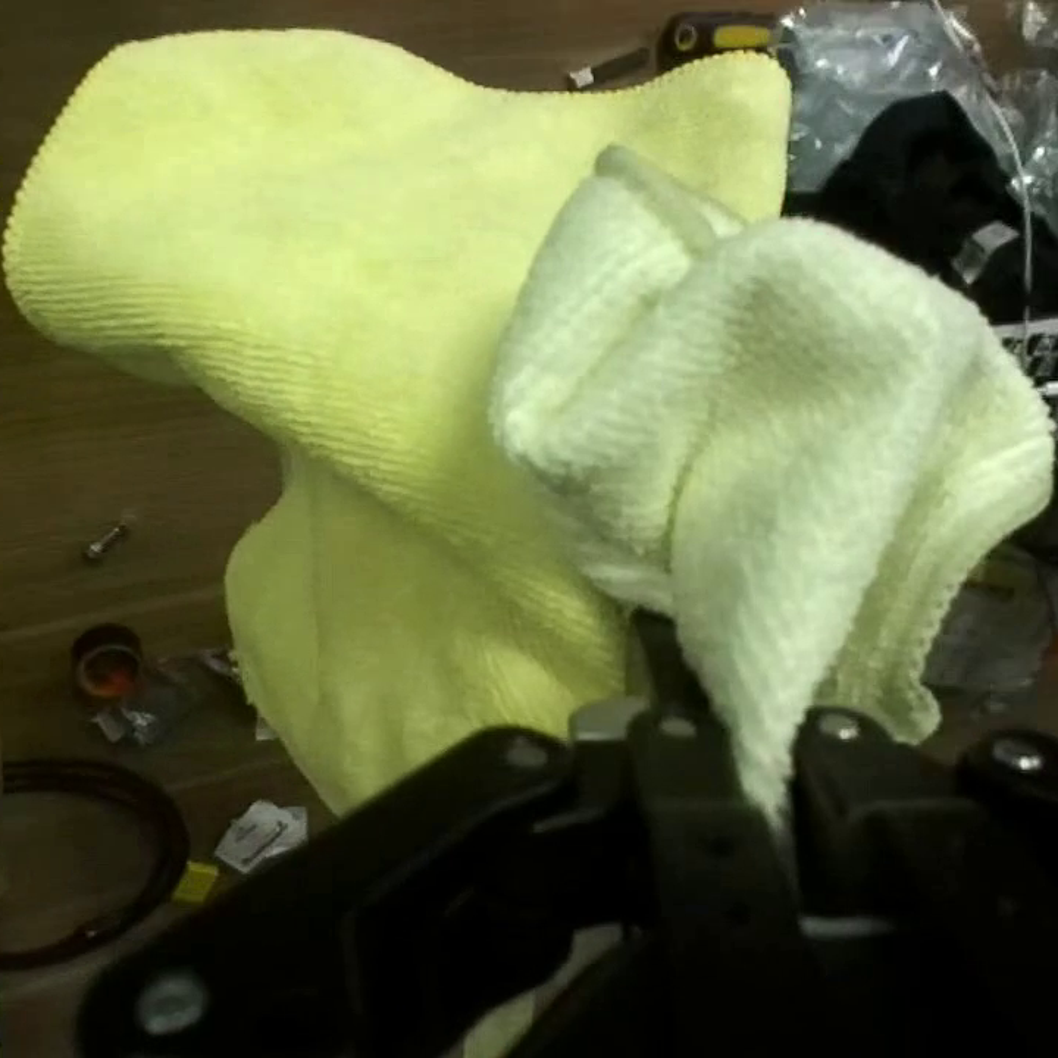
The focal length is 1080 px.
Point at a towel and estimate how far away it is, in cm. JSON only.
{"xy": [767, 409], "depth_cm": 12.7}
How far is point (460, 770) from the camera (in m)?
0.117
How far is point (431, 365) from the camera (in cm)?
14.6
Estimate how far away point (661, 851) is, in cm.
9.7
